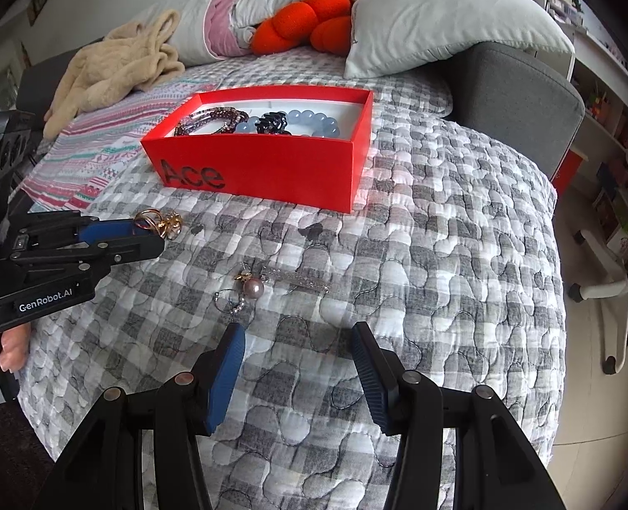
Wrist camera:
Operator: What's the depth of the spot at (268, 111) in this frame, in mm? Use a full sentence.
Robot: The depth of the spot at (268, 111) is 203 mm.
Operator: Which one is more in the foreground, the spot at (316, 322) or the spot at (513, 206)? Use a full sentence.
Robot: Comparing the spot at (316, 322) with the spot at (513, 206), the nearer to the camera is the spot at (316, 322).
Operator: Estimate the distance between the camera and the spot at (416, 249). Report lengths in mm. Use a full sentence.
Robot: The distance from the camera to the spot at (416, 249) is 157 mm.
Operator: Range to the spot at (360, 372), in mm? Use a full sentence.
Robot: The spot at (360, 372) appears at a camera distance of 99 mm.
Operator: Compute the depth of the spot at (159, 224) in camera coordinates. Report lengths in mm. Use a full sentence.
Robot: The spot at (159, 224) is at a depth of 174 mm.
